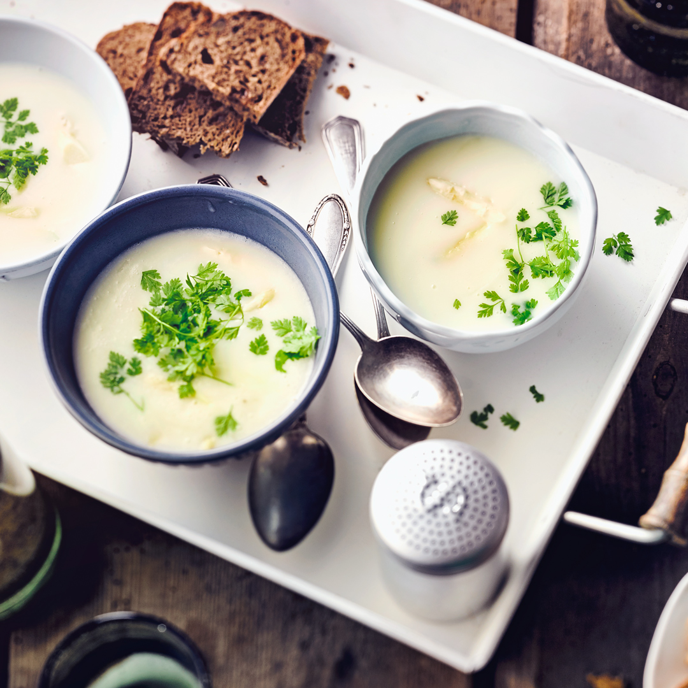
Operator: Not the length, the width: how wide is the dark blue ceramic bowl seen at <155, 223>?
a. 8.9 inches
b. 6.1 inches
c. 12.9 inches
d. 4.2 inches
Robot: b.
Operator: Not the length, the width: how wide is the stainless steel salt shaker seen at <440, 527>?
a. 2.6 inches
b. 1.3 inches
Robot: a.
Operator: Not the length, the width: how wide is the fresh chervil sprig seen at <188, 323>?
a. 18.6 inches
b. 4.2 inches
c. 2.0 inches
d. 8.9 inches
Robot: c.
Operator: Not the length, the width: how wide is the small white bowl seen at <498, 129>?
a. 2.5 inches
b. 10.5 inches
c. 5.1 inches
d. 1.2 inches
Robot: c.
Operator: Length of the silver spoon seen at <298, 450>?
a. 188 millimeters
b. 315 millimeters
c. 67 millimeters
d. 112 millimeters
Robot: a.
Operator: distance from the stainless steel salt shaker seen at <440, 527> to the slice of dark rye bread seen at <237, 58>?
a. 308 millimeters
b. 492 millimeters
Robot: a.
